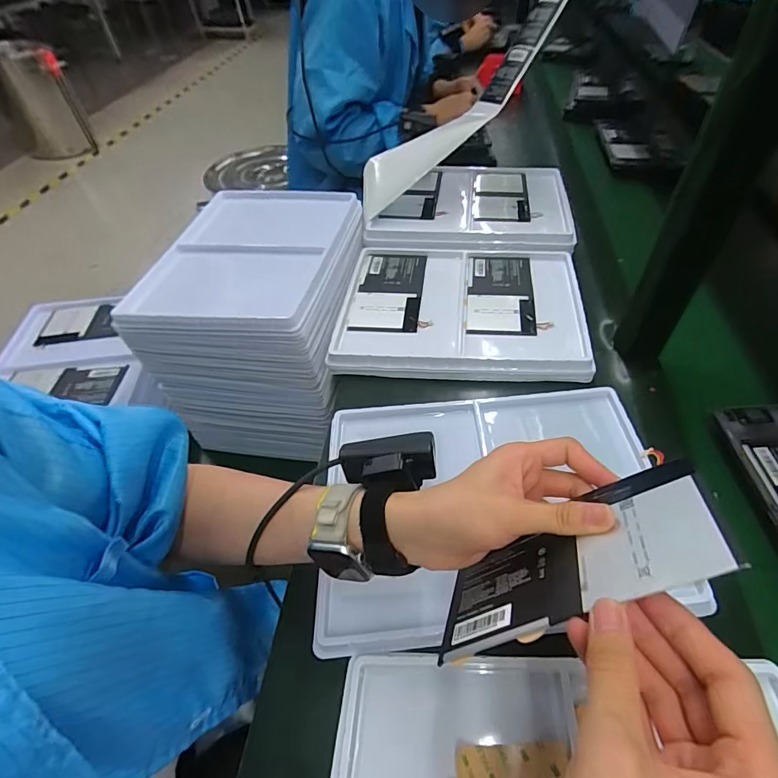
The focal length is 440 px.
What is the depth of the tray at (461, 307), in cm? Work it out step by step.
Opposite edges: (333, 331), (589, 334)
Actual size ≈ 35.0 cm
Apparent size = √((589 - 333)² + (334 - 331)²) = 256 px
Distance from the camera = focal length · actual size / apparent size = 440 · 35.0 / 256 = 60.2 cm
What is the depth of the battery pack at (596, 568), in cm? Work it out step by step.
Opposite edges: (438, 658), (736, 556)
Actual size ≈ 18.8 cm
Apparent size = √((736 - 438)² + (658 - 556)²) = 315 px
Distance from the camera = focal length · actual size / apparent size = 440 · 18.8 / 315 = 26.3 cm
